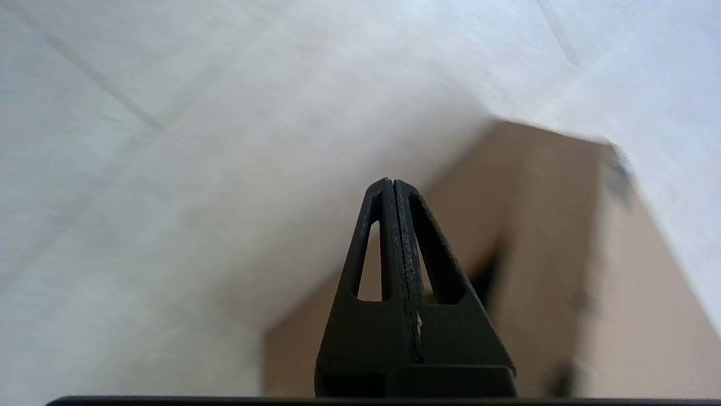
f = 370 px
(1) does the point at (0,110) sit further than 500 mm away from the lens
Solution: no
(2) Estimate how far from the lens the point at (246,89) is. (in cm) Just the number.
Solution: 30.1
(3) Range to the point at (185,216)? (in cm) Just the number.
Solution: 32.3
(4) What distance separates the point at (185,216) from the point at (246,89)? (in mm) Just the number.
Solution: 124
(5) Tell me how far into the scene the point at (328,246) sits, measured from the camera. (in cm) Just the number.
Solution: 36.3
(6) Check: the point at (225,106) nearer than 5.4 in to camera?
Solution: no
